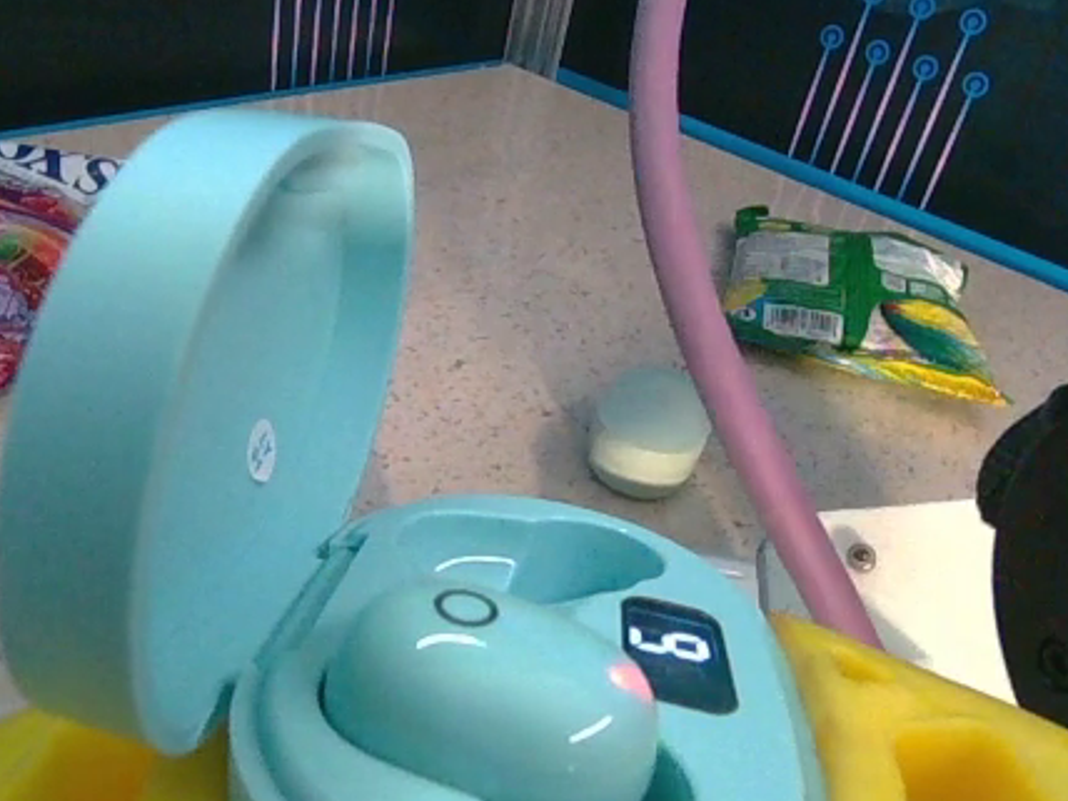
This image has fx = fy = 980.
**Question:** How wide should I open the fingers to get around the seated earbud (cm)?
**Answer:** About 1.2 cm

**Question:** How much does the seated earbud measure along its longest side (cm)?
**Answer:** About 2.0 cm

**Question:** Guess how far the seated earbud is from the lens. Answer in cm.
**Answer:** About 5.5 cm

